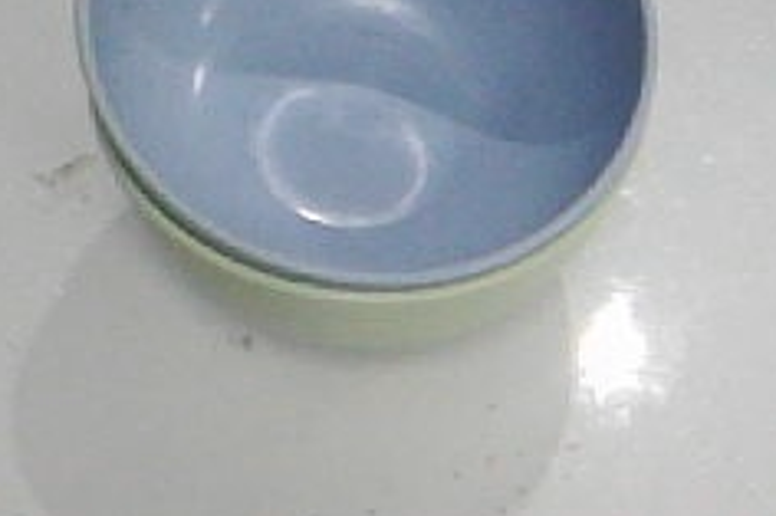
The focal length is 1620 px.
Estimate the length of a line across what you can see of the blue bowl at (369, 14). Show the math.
Actual size ~ 13.3 cm
Edges: (80, 37), (649, 37)
Size in pixels = 649 - 80 = 569 px
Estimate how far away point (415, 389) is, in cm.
41.3
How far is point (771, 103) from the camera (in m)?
0.464
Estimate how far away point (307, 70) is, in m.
0.429
